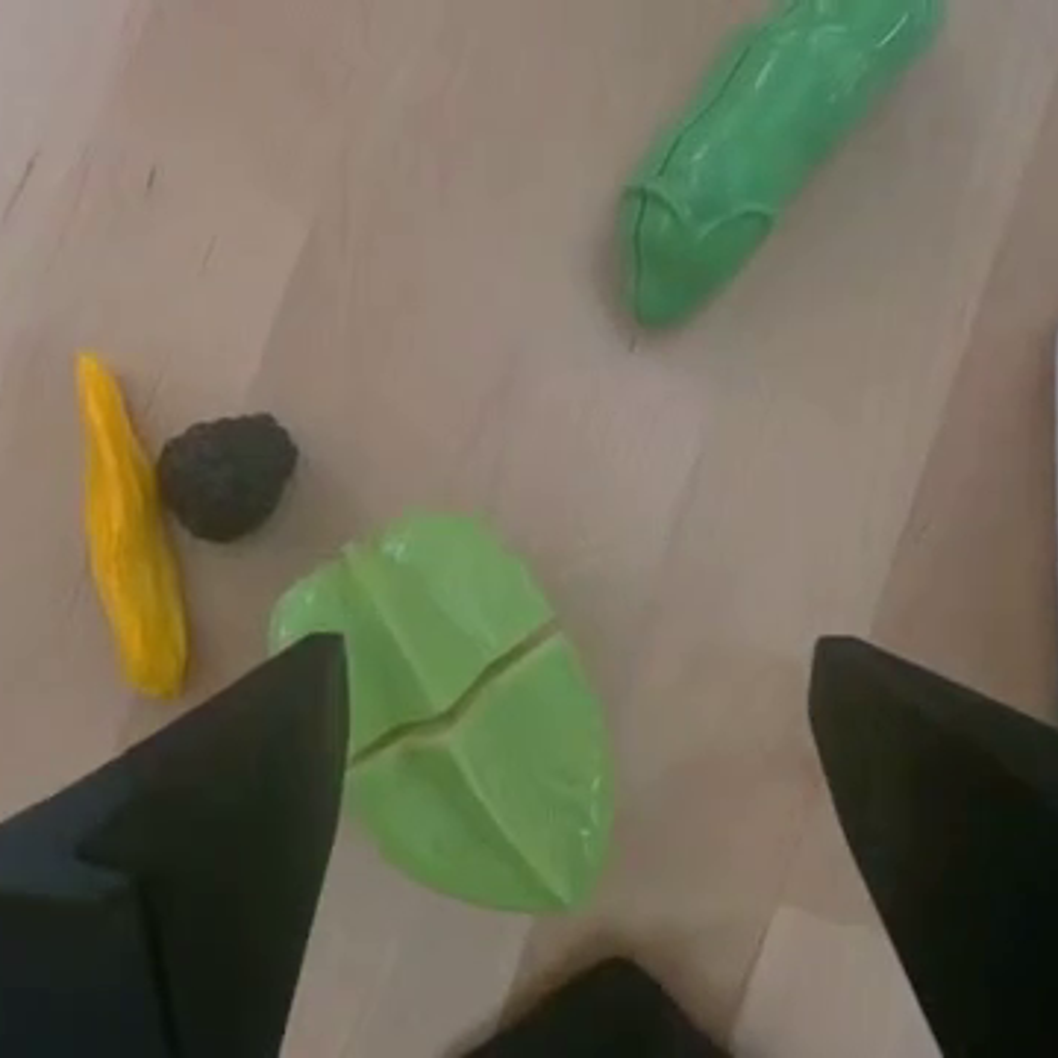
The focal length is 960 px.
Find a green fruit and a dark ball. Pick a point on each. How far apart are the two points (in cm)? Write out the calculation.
Green fruit: at (477, 792), depth ≈ 15.8 cm
Dark ball: at (227, 459), depth ≈ 17.8 cm
Difference in the image plane ≈ 7.3 cm
Depth difference = 17.8 - 15.8 = 2.0 cm
Total distance = sqrt(difference in the image plane^2 + depth difference^2) = sqrt(7.3^2 + 2.0^2) = 7.6 cm
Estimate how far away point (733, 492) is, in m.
0.203
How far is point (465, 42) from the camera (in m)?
0.198
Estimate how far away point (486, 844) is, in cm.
16.7
